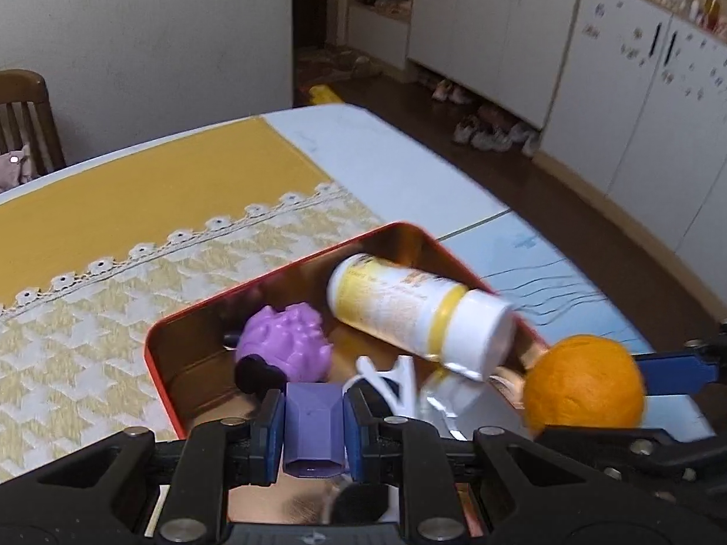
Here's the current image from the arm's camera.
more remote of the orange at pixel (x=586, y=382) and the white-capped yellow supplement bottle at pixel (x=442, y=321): white-capped yellow supplement bottle
